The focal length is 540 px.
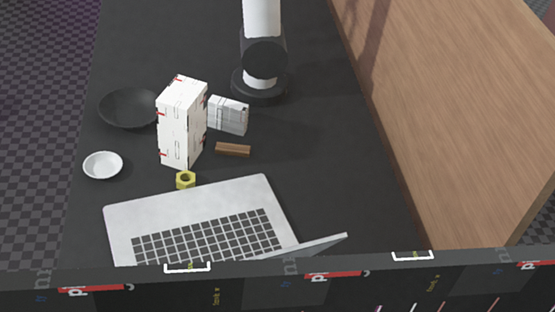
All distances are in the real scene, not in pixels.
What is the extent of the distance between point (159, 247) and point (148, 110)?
403 millimetres

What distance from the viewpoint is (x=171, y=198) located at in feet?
3.55

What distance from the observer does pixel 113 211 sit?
1043mm

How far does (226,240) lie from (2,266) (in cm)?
131.2

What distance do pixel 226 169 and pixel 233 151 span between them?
0.05 metres

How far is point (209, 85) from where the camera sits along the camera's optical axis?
54.10 inches

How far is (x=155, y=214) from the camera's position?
1049mm

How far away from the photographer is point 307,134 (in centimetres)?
128.3

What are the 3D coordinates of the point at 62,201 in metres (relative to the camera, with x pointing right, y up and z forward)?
(-0.872, -0.183, 2.191)

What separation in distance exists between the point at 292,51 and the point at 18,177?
1389mm

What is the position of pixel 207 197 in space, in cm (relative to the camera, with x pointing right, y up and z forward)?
(-14.2, -8.4, 109.4)

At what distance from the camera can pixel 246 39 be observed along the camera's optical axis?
1249mm

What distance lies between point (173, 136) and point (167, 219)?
0.554ft

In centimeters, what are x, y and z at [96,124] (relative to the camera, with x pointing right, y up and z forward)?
(-40.9, 7.2, 122.9)

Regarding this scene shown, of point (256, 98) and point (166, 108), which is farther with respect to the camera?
point (256, 98)

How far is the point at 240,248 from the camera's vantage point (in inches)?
39.95

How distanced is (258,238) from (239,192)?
12.3 cm

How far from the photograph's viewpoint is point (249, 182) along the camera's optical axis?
1137mm

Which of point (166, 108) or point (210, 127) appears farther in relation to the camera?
point (210, 127)

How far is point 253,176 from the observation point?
114.9cm
